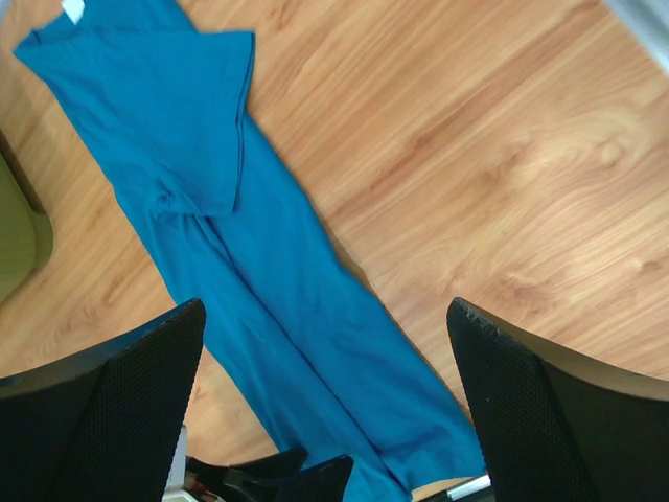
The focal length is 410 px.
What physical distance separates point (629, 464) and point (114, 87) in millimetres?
494

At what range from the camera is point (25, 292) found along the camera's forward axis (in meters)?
0.549

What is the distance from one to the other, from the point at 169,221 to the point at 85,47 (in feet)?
0.681

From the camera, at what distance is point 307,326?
382 millimetres

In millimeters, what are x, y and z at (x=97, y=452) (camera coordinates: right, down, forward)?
(-46, 40, 79)

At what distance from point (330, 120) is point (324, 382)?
0.240m

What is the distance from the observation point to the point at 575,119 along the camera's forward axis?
11.16 inches

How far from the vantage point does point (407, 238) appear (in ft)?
1.123

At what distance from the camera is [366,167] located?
0.345m

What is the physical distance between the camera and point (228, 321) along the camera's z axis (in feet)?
1.357

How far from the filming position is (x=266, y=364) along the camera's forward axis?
40.6cm

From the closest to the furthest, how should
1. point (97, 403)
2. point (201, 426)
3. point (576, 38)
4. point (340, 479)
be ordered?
point (97, 403) → point (576, 38) → point (340, 479) → point (201, 426)

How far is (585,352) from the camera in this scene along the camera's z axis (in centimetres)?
30.5

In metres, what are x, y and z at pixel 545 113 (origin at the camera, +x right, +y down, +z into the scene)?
(0.156, -0.098, 0.290)

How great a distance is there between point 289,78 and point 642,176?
0.929 feet

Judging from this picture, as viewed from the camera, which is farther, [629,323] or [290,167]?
[290,167]

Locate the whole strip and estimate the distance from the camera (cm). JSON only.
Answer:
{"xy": [209, 220], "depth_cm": 40.6}

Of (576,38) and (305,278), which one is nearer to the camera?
(576,38)
